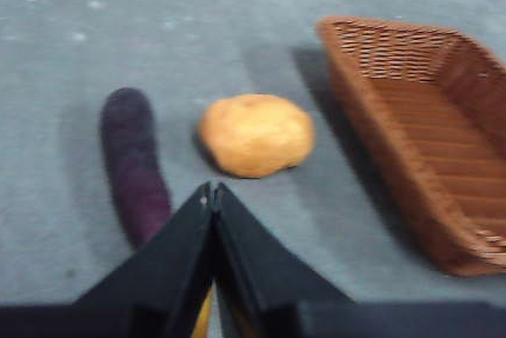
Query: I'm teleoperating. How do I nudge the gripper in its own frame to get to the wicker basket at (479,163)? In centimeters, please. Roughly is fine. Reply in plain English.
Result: You'd move 25 centimetres to the right, 16 centimetres down and 33 centimetres forward.
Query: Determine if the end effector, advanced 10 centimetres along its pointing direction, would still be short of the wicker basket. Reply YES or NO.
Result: YES
